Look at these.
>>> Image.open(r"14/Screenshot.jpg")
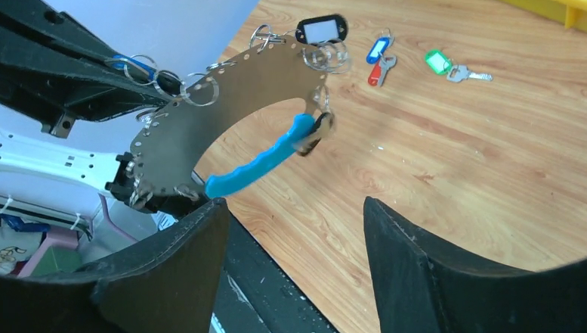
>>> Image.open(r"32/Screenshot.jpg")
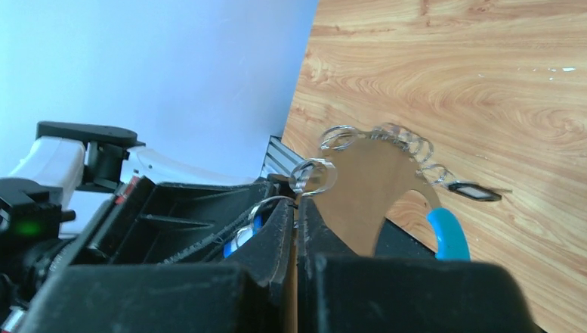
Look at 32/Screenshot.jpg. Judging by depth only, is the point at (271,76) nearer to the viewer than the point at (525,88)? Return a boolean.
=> false
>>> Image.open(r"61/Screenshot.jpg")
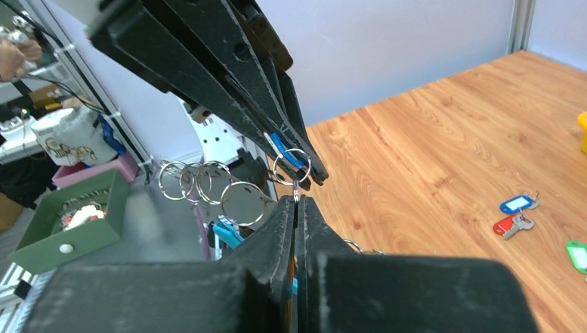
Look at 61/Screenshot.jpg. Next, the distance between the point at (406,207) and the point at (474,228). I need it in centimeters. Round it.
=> 10 centimeters
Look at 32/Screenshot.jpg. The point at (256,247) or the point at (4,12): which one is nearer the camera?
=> the point at (256,247)
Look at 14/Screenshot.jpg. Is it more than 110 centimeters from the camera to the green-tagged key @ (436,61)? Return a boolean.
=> false
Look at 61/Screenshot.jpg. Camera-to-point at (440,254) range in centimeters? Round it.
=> 46 centimeters
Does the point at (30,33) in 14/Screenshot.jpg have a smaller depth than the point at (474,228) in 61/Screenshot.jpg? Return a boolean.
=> true
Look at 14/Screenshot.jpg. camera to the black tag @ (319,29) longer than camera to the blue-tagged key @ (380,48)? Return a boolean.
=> false
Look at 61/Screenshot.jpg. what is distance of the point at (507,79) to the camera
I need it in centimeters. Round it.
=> 74 centimeters
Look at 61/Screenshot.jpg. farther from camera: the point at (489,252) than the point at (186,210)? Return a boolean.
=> false
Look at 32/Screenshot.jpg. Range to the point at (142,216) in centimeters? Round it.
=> 19 centimeters
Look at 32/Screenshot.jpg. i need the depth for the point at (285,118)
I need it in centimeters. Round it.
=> 80 centimeters
